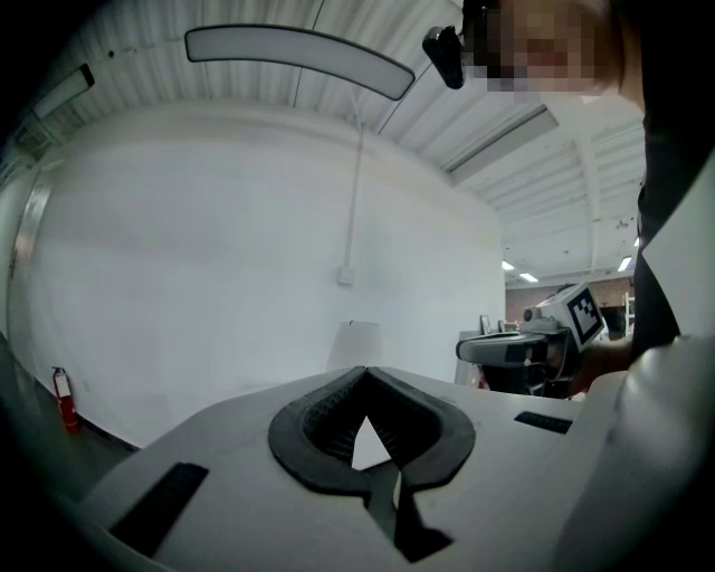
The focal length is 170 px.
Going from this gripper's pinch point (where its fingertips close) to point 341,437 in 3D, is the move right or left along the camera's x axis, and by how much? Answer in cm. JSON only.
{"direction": "left", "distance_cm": 1.9}

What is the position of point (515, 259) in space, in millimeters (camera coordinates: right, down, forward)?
(4098, -679, 3524)

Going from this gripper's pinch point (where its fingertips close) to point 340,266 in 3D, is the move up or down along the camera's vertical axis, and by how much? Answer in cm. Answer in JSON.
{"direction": "up", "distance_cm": 15.8}

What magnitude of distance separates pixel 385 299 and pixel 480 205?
1.877 meters

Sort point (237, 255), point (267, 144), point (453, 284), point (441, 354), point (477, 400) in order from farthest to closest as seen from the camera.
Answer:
point (453, 284) → point (441, 354) → point (267, 144) → point (237, 255) → point (477, 400)

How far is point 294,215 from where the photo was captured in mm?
848

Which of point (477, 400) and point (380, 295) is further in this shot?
point (380, 295)

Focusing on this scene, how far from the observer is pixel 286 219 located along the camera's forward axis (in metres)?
0.829

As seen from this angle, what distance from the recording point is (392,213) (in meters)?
1.113

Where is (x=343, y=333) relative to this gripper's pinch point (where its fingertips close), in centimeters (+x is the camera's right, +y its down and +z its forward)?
(-6.4, 10.6, 43.6)

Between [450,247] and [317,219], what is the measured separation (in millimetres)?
1100

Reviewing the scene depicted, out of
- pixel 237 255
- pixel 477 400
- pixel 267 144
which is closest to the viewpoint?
pixel 477 400

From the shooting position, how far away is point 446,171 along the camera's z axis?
1507 mm

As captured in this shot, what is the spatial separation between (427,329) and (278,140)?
163.4 cm

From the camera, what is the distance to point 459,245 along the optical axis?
1.392 metres

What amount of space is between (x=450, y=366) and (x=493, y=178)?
2.061m

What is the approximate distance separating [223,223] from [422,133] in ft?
5.413

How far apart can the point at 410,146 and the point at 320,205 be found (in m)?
1.158

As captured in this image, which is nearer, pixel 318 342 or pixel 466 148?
pixel 318 342

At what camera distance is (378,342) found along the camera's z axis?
547 mm

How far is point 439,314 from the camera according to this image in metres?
1.186

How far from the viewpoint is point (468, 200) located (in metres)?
1.603

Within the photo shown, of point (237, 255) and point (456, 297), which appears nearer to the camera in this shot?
point (237, 255)

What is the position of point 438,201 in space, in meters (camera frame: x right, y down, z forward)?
(0.699, -0.752, 1.349)

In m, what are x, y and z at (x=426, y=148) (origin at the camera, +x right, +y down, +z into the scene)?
(0.620, -1.300, 1.279)

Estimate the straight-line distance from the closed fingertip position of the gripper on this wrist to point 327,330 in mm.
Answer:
790

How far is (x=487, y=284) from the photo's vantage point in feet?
5.051
